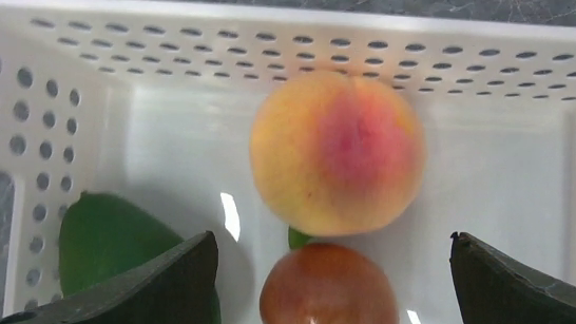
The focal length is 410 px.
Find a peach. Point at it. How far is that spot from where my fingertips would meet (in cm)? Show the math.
Where the fingertips would meet: pixel (332, 238), depth ≈ 14.9 cm
Peach: pixel (339, 147), depth ≈ 15.9 cm
Forward = object depth − fingertip depth = 15.9 − 14.9 = 1.0 cm
Right of the fingertips ≈ 0.2 cm
Down from the fingertips ≈ -3.4 cm
Distance = √(forward² + right² + down²) = √(1.0² + 0.2² + (-3.4)²) = 3.5 cm
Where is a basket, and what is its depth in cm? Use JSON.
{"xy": [130, 97], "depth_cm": 23.0}
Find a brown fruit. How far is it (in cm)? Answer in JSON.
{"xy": [329, 311], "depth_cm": 17.4}
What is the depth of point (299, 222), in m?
0.175
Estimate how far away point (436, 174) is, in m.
0.229
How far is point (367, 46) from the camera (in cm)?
16.5
